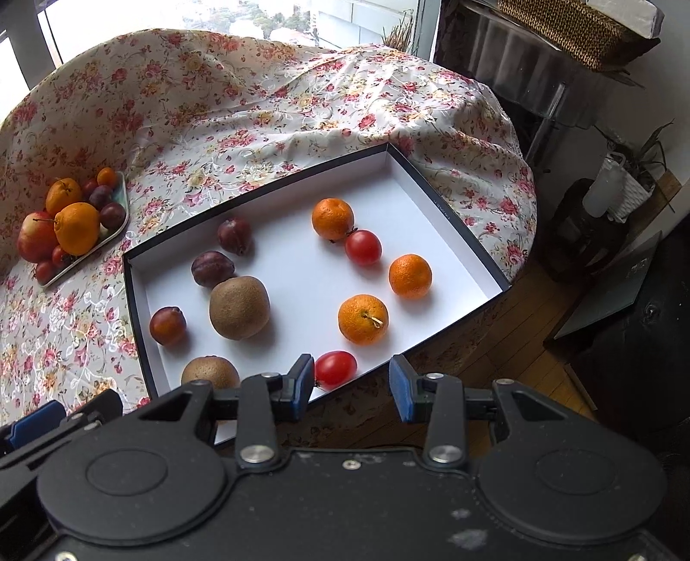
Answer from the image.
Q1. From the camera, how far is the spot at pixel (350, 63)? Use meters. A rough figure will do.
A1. 0.44 m

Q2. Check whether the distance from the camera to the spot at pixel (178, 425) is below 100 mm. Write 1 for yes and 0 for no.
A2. 1

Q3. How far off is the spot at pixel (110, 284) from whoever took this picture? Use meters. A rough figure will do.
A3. 0.30 m

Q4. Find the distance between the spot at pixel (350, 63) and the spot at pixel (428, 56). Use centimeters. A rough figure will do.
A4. 73 cm

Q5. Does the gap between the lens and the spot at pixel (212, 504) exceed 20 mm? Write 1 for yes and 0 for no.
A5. 1

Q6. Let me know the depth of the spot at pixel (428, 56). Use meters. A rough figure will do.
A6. 0.93 m

